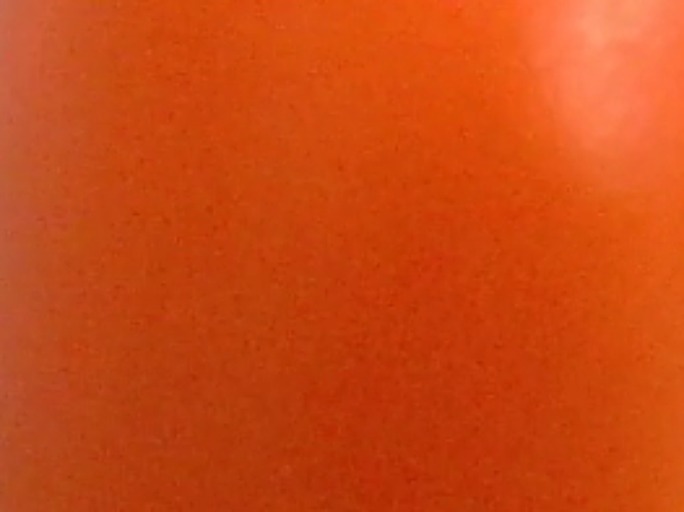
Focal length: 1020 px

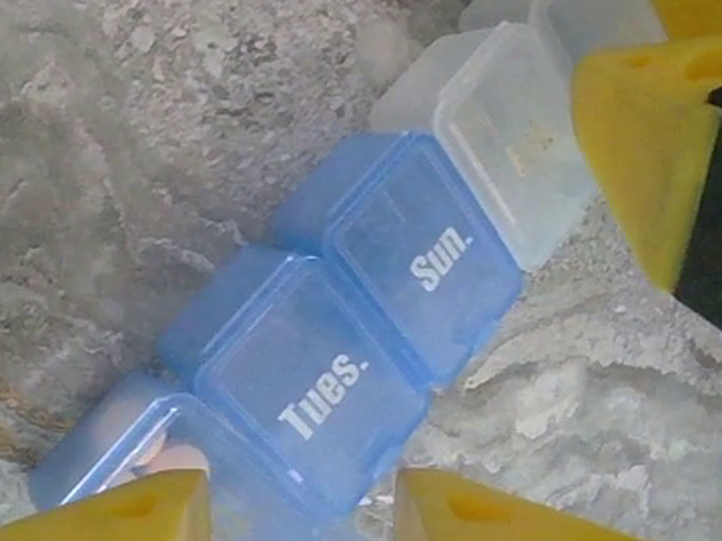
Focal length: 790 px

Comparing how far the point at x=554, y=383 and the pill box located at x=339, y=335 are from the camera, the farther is the point at x=554, y=383.
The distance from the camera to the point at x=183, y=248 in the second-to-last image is 48 mm.
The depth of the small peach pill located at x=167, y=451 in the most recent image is 110 mm.
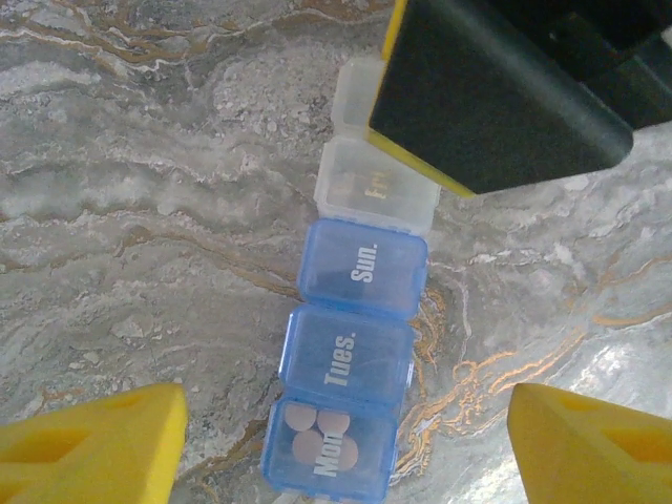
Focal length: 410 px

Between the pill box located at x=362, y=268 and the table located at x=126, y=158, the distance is 101 mm.
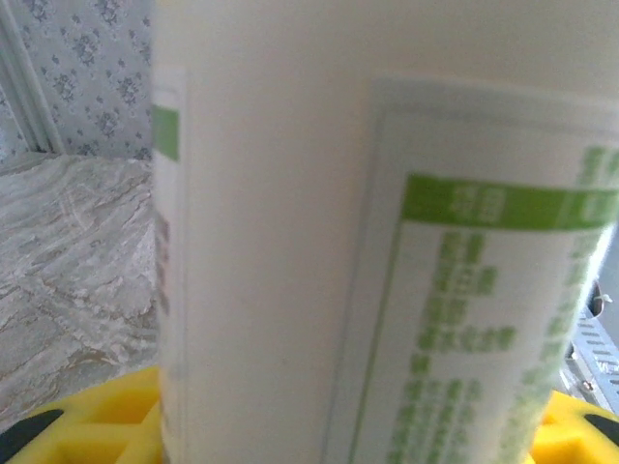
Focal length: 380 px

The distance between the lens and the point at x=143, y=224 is 510 mm.
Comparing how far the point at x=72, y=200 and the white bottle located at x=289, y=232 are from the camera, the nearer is the white bottle located at x=289, y=232.
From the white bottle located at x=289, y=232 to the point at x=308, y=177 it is 6 mm.
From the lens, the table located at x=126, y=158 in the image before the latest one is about 156 mm away.
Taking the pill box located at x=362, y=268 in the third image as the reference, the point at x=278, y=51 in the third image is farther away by 32 mm.
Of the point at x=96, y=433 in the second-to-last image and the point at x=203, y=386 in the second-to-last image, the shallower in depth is the point at x=96, y=433 in the second-to-last image.
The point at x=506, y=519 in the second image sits 79 mm from the camera.
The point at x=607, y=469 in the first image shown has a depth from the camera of 43 mm.
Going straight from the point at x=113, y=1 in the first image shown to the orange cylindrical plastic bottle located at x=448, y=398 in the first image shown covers 25 mm.
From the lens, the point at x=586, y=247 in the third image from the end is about 192 mm away.
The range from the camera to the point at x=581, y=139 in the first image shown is 45 mm.
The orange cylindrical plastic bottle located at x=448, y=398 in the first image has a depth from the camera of 44 mm.
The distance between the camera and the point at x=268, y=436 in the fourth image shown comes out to 48 mm.
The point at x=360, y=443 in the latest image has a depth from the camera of 48 mm.
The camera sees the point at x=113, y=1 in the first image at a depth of 51 mm.
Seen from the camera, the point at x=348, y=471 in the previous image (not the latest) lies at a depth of 125 mm.
